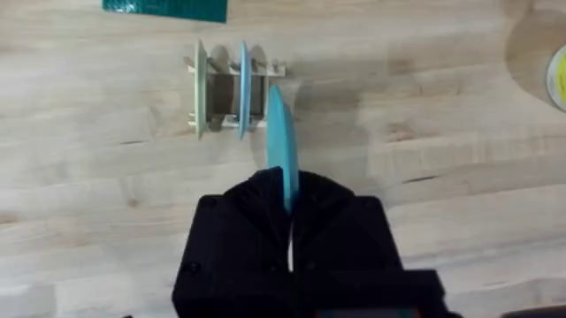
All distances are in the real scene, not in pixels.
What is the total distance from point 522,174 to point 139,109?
54.8 cm

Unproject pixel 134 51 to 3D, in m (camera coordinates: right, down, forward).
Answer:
(-0.202, -0.137, 0.430)

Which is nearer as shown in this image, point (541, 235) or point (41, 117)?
point (41, 117)

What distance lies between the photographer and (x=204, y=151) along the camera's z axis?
0.448 m

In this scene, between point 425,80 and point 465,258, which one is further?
point 465,258

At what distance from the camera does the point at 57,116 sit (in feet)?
1.430

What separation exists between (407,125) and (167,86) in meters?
0.334

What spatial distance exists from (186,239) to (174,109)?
0.606ft

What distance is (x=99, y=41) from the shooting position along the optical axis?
427 mm

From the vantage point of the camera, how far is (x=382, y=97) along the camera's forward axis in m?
0.447

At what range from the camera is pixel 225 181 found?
1.486 feet

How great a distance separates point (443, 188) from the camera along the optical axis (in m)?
0.464

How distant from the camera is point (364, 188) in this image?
461 mm

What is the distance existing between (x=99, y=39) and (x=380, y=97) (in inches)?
15.16

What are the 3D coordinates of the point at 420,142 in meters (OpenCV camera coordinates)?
(0.188, -0.017, 0.456)

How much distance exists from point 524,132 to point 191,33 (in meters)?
0.484

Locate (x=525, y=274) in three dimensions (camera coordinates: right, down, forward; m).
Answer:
(0.357, 0.179, 0.482)

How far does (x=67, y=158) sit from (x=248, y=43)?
11.51 inches

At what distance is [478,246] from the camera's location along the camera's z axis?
1.558ft

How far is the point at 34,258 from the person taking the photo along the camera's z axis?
0.455 metres

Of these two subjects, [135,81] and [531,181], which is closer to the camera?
[135,81]
